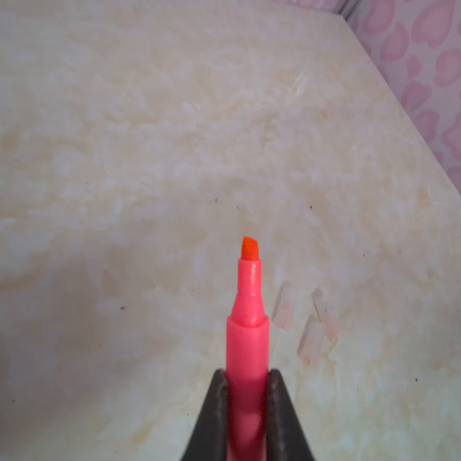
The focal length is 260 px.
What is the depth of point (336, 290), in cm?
29.2
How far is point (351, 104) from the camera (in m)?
0.457
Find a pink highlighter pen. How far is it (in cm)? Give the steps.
Pixel: (248, 324)
Endpoints: (226, 353), (268, 354)
Apparent span = √((268 - 226)² + (354 - 353)²) = 42 px
True span ≈ 1.4 cm
Distance from the camera = focal length × true span / apparent span = 260 × 1.4 / 42 = 8.7 cm
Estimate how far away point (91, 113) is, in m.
0.252
